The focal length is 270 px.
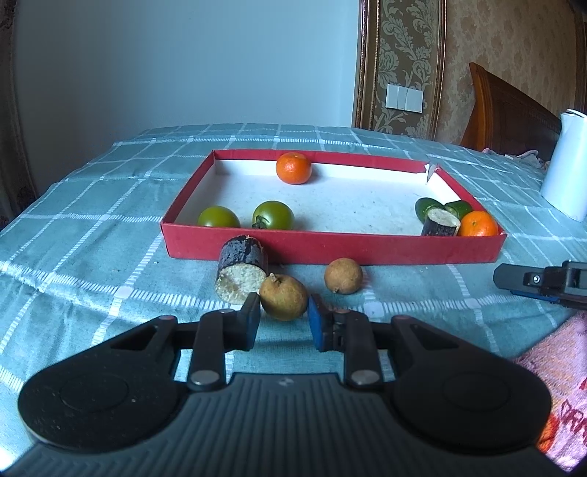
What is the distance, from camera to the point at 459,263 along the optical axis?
21.6cm

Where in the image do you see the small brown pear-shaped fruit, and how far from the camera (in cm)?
(283,296), 15.1 cm

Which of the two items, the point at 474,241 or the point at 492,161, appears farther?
the point at 492,161

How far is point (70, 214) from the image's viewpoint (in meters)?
0.267

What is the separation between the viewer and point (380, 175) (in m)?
0.361

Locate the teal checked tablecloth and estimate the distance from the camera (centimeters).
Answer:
(92, 235), 23.3 centimeters

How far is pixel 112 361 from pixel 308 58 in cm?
95.2

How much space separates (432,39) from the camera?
29.08 inches

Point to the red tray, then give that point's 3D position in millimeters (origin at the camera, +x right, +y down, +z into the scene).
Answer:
(330, 249), at (33, 13, 201)

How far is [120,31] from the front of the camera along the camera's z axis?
1.871ft

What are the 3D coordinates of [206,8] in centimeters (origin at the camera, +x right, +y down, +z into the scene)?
(-24.9, -70.1, 61.6)

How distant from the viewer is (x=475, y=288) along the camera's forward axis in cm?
19.0

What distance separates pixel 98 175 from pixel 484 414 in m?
0.503

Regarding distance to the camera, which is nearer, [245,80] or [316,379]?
[316,379]

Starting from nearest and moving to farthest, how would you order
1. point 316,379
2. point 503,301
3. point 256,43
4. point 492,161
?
point 316,379
point 503,301
point 492,161
point 256,43

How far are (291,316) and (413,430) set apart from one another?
0.114 meters

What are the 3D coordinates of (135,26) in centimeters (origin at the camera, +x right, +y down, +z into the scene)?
(-47.7, -65.3, 58.0)

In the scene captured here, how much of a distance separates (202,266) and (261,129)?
19.13 inches

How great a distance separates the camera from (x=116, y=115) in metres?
0.719

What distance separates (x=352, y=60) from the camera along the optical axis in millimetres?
765
